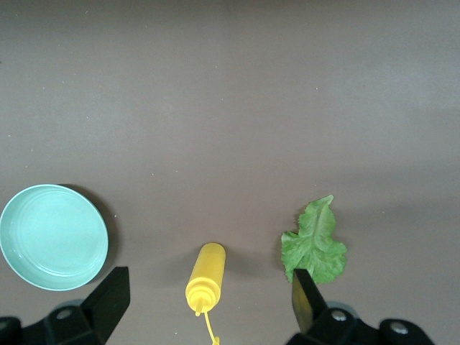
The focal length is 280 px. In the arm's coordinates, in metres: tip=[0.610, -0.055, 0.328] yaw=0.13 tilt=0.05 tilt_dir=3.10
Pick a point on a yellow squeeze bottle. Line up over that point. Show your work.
Yellow squeeze bottle: at (205, 282)
Going straight down, the gripper lands at: (232, 187)
Error right in the picture ≈ -0.033 m
Error up in the picture ≈ -0.108 m
Picture right, in the arm's axes = (cos(yaw), sin(yaw)) = (cos(0.13), sin(0.13)) = (0.992, 0.130)
Picture up, in the arm's axes = (-sin(yaw), cos(yaw)) = (-0.130, 0.992)
Move = error right × picture right + error up × picture up = -0.033 × (0.992, 0.130) + (-0.108) × (-0.130, 0.992) = (-0.019, -0.111) m
Goal = tip + move = (0.610, -0.055) + (-0.019, -0.111) = (0.591, -0.166) m
Distance to move = √((-0.019)² + (-0.111)²) = 0.113 m
Already lined up (within 0.02 m)? 0.113 ≥ 0.02, so no
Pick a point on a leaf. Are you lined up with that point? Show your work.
Leaf: at (310, 249)
Going straight down, the gripper lands at: (232, 187)
Error right in the picture ≈ 0.137 m
Error up in the picture ≈ -0.112 m
Picture right, in the arm's axes = (cos(yaw), sin(yaw)) = (cos(0.13), sin(0.13)) = (0.992, 0.130)
Picture up, in the arm's axes = (-sin(yaw), cos(yaw)) = (-0.130, 0.992)
Move = error right × picture right + error up × picture up = 0.137 × (0.992, 0.130) + (-0.112) × (-0.130, 0.992) = (0.150, -0.093) m
Goal = tip + move = (0.610, -0.055) + (0.150, -0.093) = (0.760, -0.148) m
Distance to move = √(0.150² + (-0.093)²) = 0.176 m
Lined up (within 0.02 m)? 0.176 ≥ 0.02, so no
